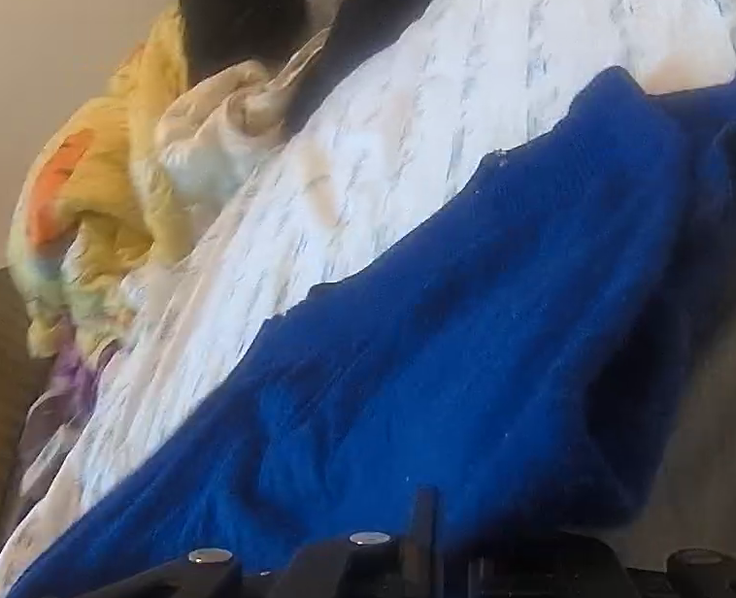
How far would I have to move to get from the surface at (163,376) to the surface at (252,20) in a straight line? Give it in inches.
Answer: approx 22.7 in
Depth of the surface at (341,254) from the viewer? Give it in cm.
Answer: The depth is 52.9 cm.
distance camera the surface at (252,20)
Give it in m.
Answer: I'd say 1.032 m.
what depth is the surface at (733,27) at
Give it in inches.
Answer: Estimated at 11.4 in.
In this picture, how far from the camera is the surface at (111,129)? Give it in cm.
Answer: It's 113.1 cm away.
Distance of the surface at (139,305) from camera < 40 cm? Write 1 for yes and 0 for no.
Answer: 0
